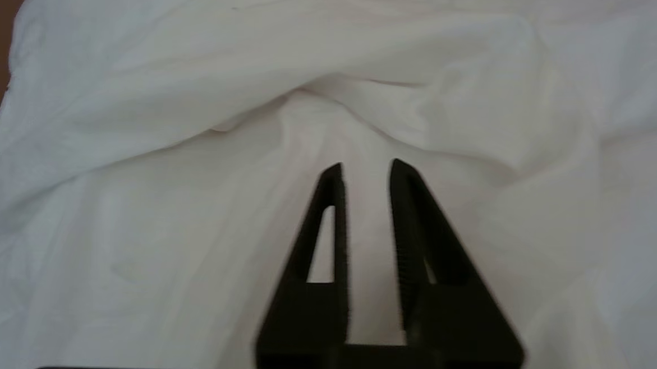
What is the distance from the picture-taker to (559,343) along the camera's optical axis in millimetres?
144

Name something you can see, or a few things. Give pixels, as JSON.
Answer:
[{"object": "duvet", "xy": [423, 93]}]

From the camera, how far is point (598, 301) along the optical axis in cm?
14.6

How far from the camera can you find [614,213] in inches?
6.13

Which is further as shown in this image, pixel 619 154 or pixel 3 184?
pixel 3 184

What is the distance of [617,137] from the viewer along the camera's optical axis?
0.168 m

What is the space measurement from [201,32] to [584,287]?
23.7cm

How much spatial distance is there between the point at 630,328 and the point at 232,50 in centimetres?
22.8

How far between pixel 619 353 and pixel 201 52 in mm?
247

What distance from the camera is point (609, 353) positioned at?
0.449ft

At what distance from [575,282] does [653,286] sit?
2.7cm

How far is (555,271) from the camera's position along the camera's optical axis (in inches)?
6.07

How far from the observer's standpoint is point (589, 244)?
15.4 centimetres

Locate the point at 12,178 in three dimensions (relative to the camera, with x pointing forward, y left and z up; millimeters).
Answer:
(249, 212, 4)

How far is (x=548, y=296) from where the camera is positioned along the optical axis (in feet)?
0.497

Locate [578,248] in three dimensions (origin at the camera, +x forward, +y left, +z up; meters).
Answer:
(0.155, -0.108, -0.028)
